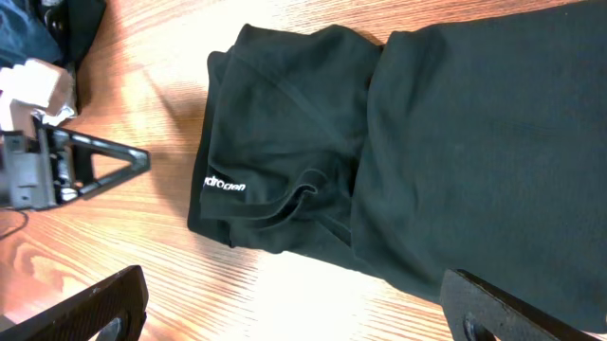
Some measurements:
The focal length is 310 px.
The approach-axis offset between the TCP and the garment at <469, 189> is 0.10 m.
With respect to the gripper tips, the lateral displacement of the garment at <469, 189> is 0.11 m to the right.
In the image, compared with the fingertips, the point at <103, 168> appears higher.
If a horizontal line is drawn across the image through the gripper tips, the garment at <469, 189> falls above it.
